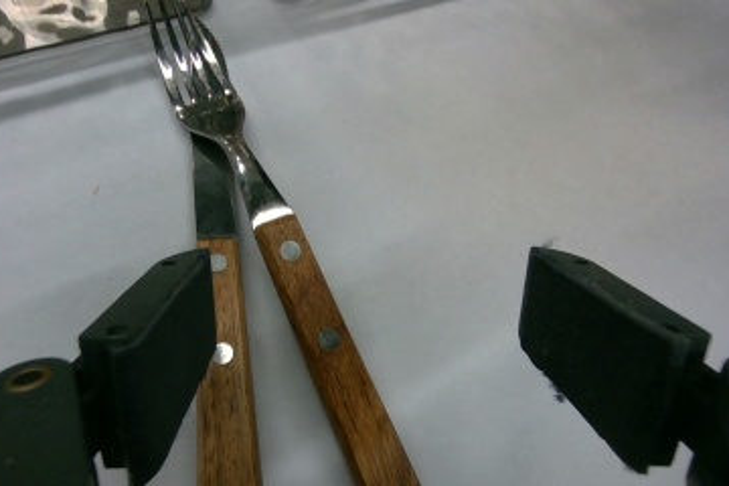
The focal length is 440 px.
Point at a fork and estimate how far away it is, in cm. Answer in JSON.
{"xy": [207, 104], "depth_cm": 16.3}
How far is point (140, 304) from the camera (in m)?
0.074
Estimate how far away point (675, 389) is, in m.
0.060
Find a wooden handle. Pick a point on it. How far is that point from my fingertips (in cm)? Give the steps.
Where the fingertips would meet: at (371, 272), depth: about 11.4 cm
Wooden handle: at (359, 420), depth: about 11.6 cm
Ahead = object depth - fingertip depth = 11.6 - 11.4 = 0.2 cm
Right of the fingertips: about -0.3 cm
Down from the fingertips: about 3.9 cm
Distance = sqrt(ahead^2 + right^2 + down^2) = sqrt(0.2^2 + (-0.3)^2 + 3.9^2) = 3.9 cm
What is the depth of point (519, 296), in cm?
15.6
